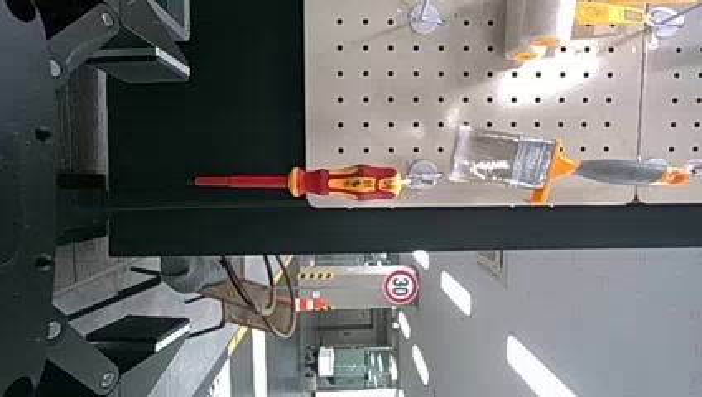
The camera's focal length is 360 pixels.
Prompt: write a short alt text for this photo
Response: tools hanging on a pegboard, seen sideways

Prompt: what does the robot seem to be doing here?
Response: it looks like it's picking tools off a pegboard or hanging them up, though the gripper isn't holding anything right now.

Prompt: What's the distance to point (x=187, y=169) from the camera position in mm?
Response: Approximately 457 mm.

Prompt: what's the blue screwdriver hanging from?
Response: the screwdriver is actually red and yellow, and it's hanging from a hook on the pegboard.

